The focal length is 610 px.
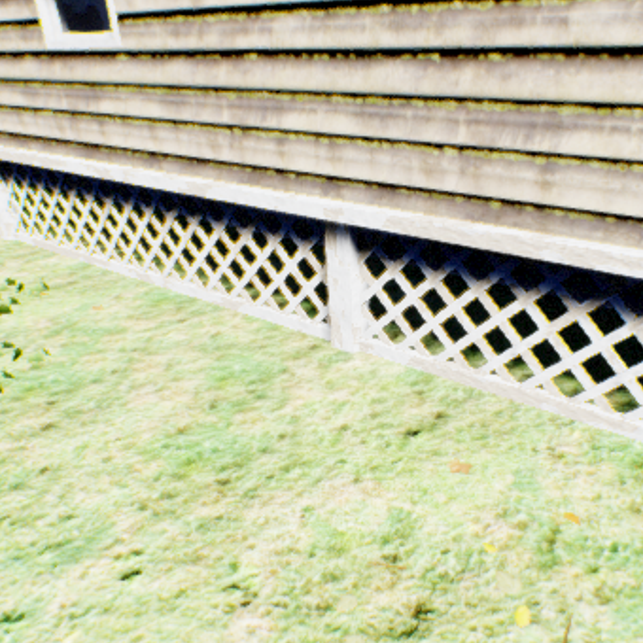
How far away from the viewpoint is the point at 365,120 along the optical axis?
11.6 feet

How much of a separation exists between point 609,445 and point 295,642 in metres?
1.98

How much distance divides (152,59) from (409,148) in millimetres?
2259

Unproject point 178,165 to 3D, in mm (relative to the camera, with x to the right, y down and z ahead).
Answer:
(-1075, -1189, 4832)

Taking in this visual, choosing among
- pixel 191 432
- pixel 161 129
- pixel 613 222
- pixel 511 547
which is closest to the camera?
pixel 511 547

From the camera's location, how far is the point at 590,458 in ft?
10.1

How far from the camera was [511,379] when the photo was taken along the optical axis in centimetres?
362

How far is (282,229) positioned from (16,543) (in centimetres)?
257

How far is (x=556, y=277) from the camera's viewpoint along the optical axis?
3183mm

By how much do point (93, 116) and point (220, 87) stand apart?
5.40ft

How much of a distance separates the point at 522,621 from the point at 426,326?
6.59 ft

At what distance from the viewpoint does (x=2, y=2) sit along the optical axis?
5595mm

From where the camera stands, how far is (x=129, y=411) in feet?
12.5

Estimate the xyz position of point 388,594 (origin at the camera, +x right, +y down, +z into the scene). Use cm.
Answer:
(28, 112, 240)

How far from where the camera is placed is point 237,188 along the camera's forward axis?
4.36 metres

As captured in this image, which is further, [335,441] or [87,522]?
[335,441]

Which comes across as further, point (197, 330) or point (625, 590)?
point (197, 330)

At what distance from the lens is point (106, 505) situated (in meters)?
3.04

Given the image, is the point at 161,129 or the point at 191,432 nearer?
the point at 191,432

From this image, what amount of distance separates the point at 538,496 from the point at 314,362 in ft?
6.10

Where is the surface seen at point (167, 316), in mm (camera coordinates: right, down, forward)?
(-1244, -27, 5112)

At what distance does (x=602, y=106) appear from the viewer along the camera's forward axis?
2.68 metres

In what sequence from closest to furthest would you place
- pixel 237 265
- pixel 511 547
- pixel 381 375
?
pixel 511 547, pixel 381 375, pixel 237 265
